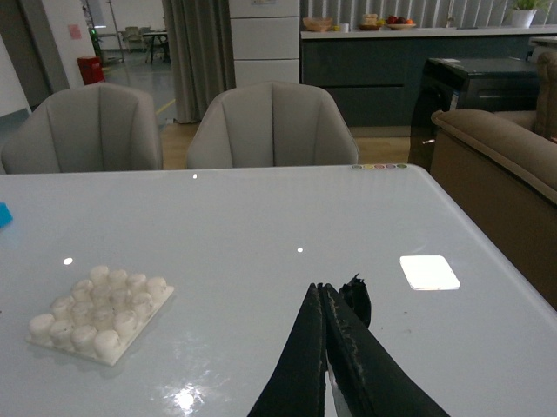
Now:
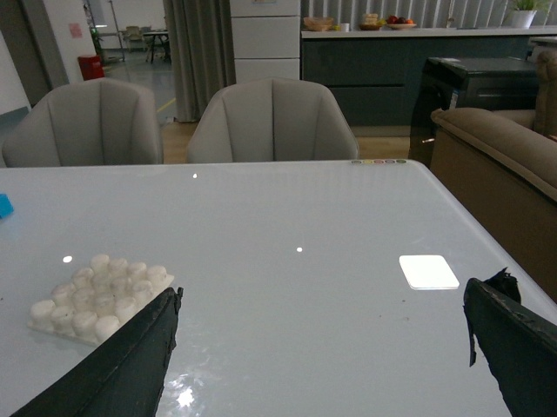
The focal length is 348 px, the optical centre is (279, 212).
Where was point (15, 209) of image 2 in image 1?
[13, 218]
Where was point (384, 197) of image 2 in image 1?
[385, 203]
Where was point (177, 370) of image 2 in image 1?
[178, 386]
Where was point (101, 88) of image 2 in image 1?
[100, 93]
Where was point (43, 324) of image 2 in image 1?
[42, 339]
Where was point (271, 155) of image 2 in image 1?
[271, 159]
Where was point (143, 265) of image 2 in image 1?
[142, 276]
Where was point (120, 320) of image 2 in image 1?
[119, 334]
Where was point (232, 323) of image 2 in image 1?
[233, 336]
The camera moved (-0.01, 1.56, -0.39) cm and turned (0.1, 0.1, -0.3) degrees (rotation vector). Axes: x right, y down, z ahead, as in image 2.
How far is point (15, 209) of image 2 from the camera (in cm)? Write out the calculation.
In image 1: (13, 218)
Lens distortion: small
Without the rotation = (13, 218) rotated by (-0.1, -0.1, 0.3) degrees = (12, 217)
Shift in y = 217 - 209 = 8 px, too small to triangulate
Depth by eye ~ 69.9 cm
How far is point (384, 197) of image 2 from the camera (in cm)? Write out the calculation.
In image 1: (385, 203)
Lens distortion: small
Without the rotation = (385, 203) rotated by (-0.1, -0.1, 0.3) degrees = (384, 204)
Shift in y = 204 - 197 = 7 px, too small to triangulate
Depth by eye ~ 71.2 cm
